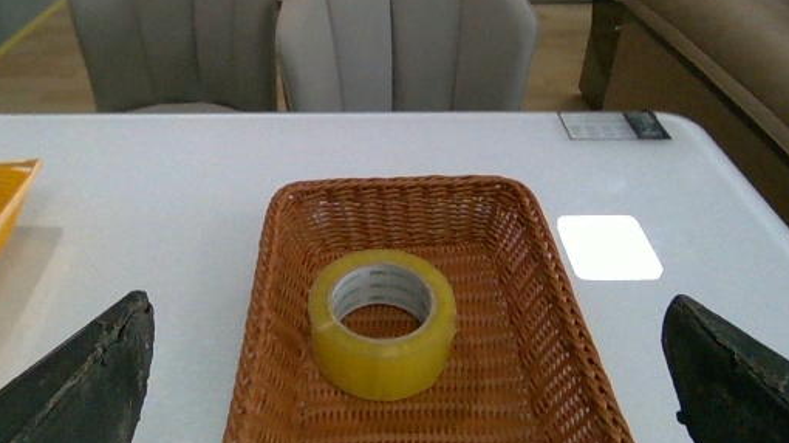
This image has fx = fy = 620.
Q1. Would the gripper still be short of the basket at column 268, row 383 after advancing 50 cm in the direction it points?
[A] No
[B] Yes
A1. [A] No

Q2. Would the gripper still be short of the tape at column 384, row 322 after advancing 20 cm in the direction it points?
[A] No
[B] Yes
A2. [B] Yes

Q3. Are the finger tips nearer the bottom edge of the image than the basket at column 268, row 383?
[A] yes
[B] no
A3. [B] no

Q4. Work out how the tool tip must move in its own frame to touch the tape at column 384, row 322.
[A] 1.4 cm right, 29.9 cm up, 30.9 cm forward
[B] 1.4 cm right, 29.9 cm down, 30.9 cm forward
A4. [B] 1.4 cm right, 29.9 cm down, 30.9 cm forward

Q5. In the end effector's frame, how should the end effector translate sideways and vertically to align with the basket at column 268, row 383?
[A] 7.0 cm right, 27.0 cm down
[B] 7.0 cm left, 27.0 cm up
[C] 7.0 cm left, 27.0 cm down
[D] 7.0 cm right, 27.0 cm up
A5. [C] 7.0 cm left, 27.0 cm down

